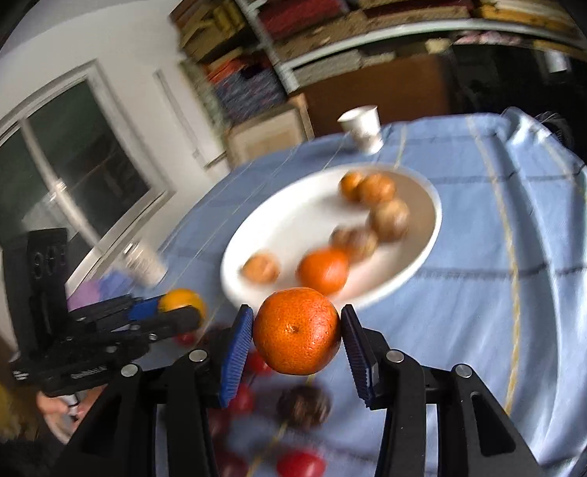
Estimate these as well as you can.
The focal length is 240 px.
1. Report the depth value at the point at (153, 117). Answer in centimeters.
120.4 cm
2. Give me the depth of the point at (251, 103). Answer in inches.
57.7 in
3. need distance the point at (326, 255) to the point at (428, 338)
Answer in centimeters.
11.1 cm
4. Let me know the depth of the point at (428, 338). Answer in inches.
6.0 in
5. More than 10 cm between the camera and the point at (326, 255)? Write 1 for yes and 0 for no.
1
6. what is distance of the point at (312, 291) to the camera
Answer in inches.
4.7 in
